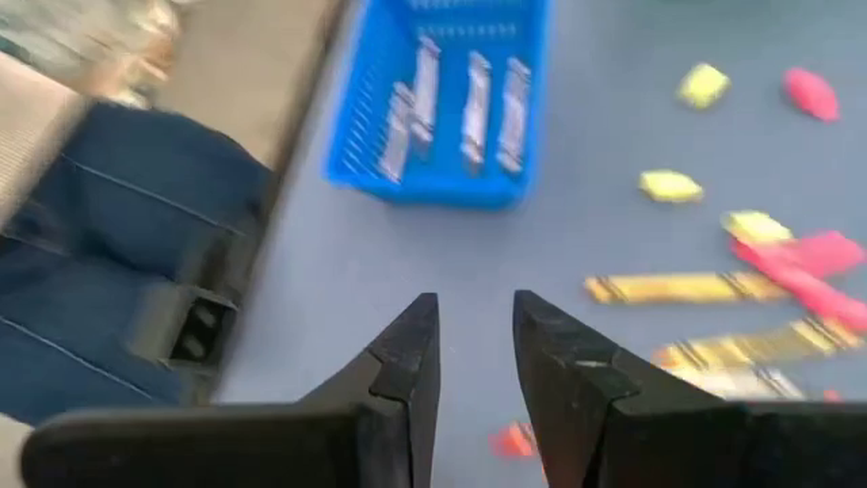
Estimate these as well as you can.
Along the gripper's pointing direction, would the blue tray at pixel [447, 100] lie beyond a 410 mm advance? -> no
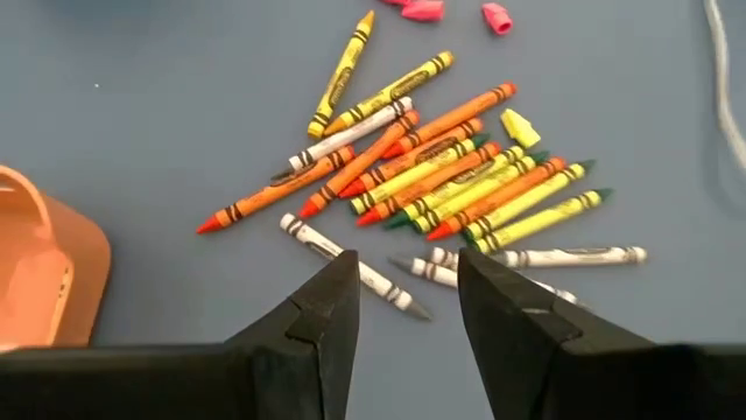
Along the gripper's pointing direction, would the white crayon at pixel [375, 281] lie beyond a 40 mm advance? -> yes
